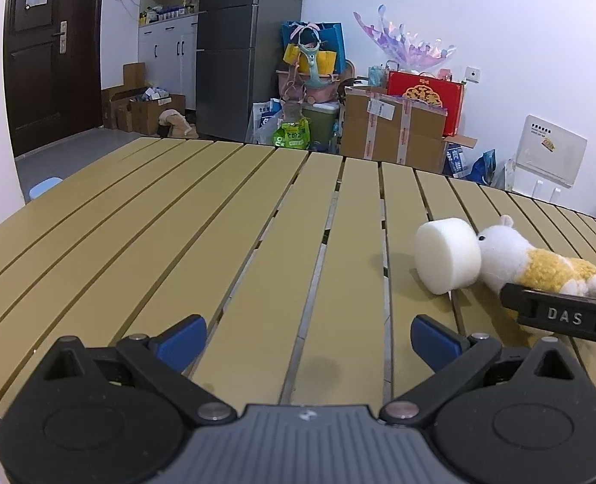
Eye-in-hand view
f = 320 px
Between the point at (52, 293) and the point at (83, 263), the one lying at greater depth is the point at (83, 263).
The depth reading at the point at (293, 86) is 188.7 centimetres.
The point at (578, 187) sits 143.2 centimetres from the camera.
